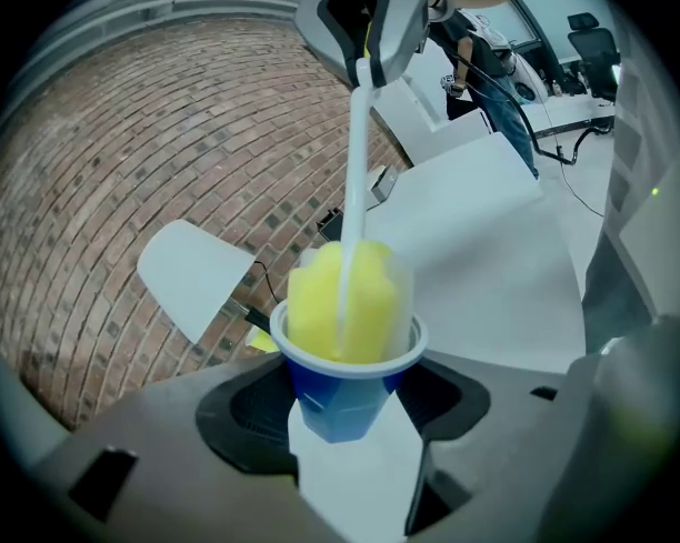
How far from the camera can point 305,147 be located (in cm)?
60.4

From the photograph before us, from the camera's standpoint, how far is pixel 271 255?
20.03 inches

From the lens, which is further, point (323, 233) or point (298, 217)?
point (298, 217)

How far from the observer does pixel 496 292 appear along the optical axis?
0.161 meters

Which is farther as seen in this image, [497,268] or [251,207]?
[251,207]

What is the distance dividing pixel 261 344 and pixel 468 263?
484 mm

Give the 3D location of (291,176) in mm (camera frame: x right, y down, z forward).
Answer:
(-182, -357, 564)

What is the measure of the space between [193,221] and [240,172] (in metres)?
0.217

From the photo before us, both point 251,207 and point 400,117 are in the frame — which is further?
point 400,117

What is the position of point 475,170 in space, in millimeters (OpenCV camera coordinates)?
(360, -269, 331)

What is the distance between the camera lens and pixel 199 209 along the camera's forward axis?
37.8 cm

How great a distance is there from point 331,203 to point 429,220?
17.23 inches

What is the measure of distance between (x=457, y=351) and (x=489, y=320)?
5.2 centimetres

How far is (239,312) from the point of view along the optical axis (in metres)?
0.436

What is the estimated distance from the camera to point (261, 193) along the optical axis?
49.5 centimetres

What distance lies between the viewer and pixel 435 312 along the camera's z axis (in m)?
0.209

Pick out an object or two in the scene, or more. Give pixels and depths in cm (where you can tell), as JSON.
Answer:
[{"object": "small blue cup", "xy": [338, 386]}, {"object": "thin white stem", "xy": [357, 153], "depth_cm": 6.4}]

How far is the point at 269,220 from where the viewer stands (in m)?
0.509
